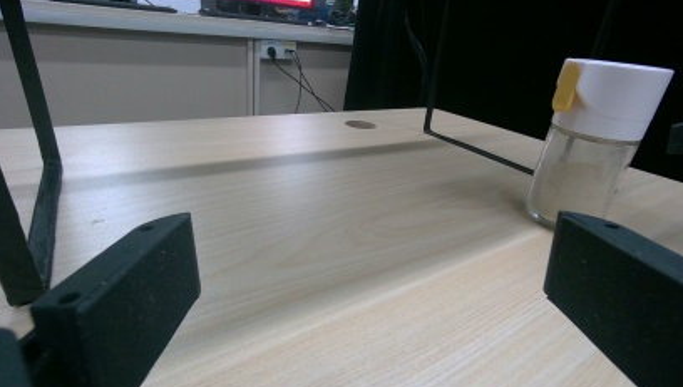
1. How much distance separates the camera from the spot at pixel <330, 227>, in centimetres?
Roughly 28.5 cm
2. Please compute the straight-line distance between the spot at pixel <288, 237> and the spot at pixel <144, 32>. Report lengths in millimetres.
Roughly 1404 mm
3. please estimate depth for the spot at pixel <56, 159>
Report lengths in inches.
Roughly 13.0 in
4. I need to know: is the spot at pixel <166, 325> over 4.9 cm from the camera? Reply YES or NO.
YES
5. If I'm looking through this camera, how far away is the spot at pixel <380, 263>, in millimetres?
Roughly 246 mm
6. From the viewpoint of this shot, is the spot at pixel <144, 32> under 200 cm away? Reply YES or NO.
YES
